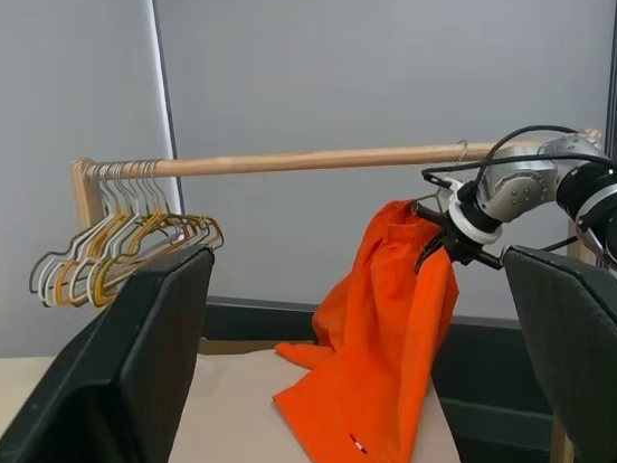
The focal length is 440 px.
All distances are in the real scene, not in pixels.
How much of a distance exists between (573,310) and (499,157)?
442mm

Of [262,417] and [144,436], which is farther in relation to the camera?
[262,417]

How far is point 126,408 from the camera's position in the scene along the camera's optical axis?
2.49 inches

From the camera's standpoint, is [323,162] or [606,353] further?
[323,162]

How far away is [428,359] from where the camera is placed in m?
0.488

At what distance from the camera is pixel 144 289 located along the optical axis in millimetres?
76

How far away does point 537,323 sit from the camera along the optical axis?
90 mm

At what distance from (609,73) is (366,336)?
96.4 cm

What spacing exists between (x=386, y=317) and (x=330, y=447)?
19.0 centimetres

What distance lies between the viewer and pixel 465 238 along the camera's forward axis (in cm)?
49.8

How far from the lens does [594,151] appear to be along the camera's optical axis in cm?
41.7

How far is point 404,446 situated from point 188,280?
444 millimetres

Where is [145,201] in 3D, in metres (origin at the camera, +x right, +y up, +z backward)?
(-0.276, 0.050, -0.745)

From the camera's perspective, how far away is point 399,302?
0.599 meters

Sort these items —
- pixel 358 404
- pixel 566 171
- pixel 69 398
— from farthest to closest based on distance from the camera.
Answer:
pixel 358 404 → pixel 566 171 → pixel 69 398

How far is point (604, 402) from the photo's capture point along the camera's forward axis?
0.070m

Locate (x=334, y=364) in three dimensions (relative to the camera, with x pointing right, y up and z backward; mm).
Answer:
(35, -186, -614)

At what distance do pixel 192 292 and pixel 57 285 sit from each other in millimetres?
640

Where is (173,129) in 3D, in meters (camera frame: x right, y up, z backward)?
(-0.435, 0.329, -1.420)

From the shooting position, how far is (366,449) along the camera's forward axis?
479 mm

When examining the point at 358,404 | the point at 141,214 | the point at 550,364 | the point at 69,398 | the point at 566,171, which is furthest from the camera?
the point at 141,214

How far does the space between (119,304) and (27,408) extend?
19mm

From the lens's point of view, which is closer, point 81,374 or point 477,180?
point 81,374
